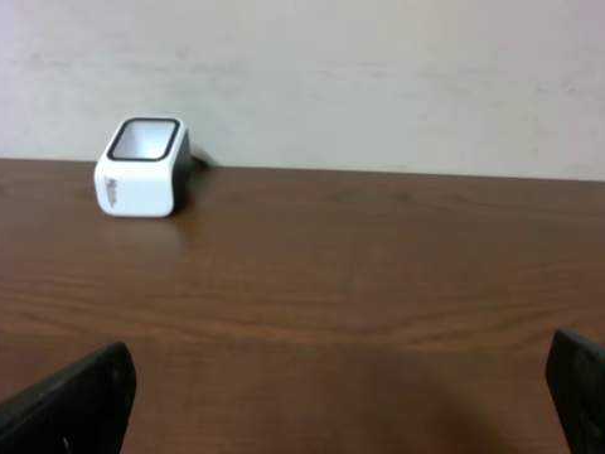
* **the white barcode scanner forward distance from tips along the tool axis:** 36.1 centimeters.
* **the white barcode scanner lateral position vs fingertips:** Left 20.9 centimeters.
